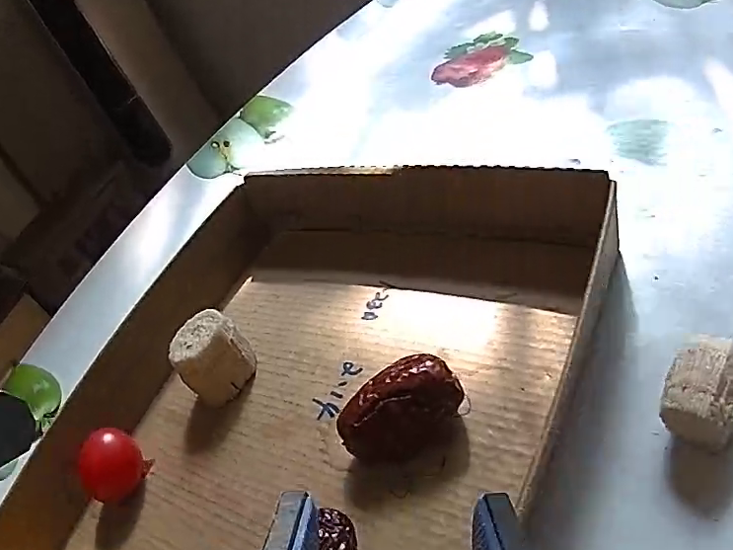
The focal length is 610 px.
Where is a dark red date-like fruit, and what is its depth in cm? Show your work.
Location: (406, 402)
Edges: (344, 445), (456, 378)
Size in pixels = sqrt((456 - 344)**2 + (445 - 378)**2) = 131 px
True size ~ 4.4 cm
Distance = focal length * true size / size in pixels = 610 * 4.4 / 131 = 20.5 cm
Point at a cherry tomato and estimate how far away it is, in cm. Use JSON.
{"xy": [110, 464], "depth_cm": 24.2}
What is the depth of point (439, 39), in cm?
44.0
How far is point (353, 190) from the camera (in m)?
0.28
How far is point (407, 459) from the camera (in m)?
0.21
